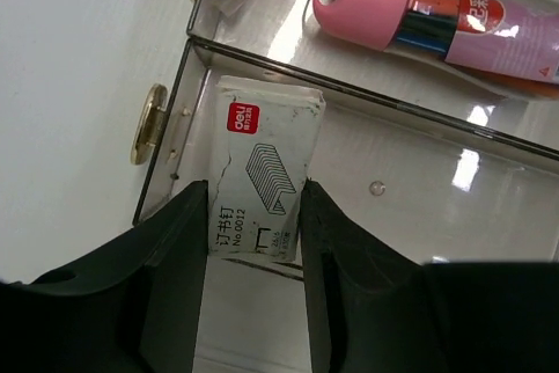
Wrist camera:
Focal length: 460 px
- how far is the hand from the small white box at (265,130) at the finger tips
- 0.033 meters
